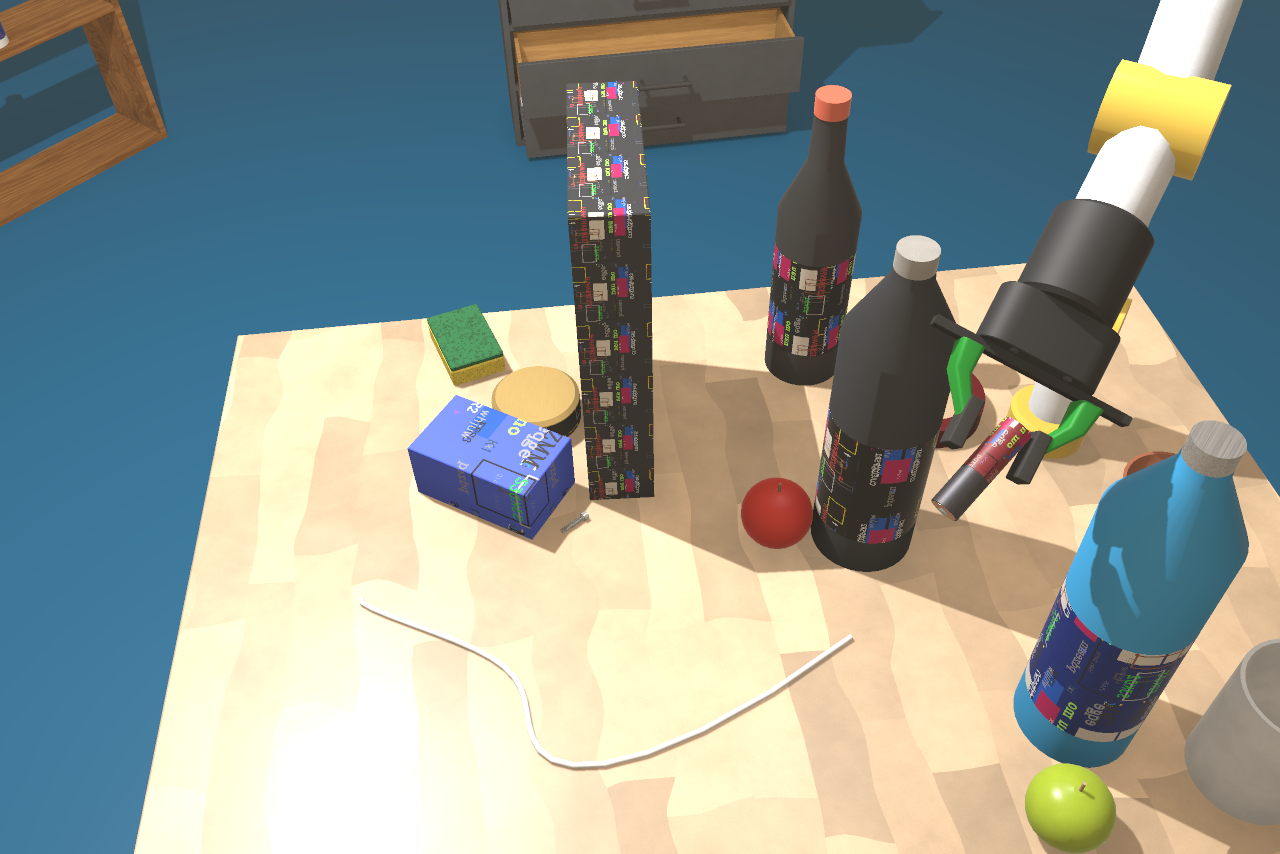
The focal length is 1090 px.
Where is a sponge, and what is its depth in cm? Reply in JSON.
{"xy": [466, 344], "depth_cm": 111.4}
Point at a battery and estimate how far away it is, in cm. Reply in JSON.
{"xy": [981, 468], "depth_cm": 61.4}
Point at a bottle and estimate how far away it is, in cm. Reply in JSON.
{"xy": [814, 252], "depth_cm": 98.2}
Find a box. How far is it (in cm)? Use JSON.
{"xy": [493, 465], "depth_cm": 95.2}
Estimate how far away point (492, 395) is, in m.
1.05
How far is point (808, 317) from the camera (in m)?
1.04
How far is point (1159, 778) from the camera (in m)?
0.81
